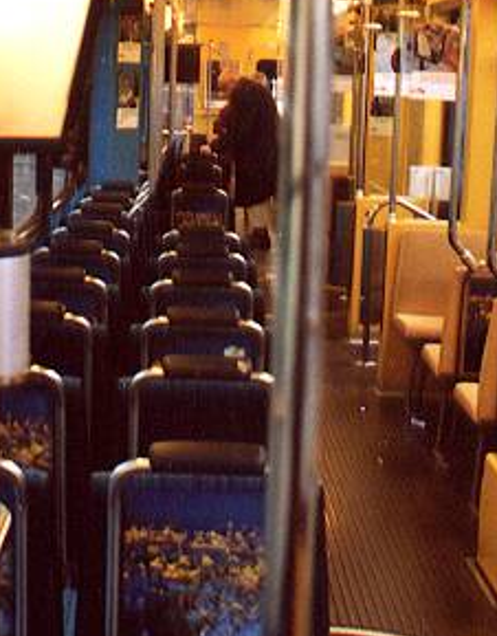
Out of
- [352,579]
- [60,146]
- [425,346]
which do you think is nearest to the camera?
[60,146]

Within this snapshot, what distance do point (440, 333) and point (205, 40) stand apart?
1045 centimetres

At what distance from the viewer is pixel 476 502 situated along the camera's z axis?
5.48 metres

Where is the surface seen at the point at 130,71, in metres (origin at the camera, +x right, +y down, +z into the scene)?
(-0.85, -1.78, 9.75)

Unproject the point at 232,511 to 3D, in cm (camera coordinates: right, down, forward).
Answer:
(-3, 39, 275)

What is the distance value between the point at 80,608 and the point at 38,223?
451 centimetres

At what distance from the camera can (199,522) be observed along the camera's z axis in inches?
109

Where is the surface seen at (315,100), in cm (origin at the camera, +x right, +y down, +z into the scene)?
(3, -10, 62)

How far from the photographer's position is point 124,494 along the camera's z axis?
2743 millimetres

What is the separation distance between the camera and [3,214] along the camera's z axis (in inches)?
99.4

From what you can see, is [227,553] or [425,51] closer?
[227,553]

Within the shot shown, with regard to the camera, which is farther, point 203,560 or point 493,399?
point 493,399

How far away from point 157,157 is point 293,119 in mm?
6858

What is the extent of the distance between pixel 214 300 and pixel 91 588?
7.24 feet

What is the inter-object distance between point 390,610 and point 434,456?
1932 mm

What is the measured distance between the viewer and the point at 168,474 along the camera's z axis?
2.74m

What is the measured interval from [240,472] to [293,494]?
6.84 feet

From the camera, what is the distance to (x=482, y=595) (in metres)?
4.62

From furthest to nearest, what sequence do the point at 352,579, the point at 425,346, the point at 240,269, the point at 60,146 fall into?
the point at 425,346, the point at 240,269, the point at 352,579, the point at 60,146

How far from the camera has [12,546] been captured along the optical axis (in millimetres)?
2598

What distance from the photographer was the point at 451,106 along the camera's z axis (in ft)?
30.0

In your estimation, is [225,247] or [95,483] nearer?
[95,483]

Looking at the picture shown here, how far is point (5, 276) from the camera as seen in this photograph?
121cm
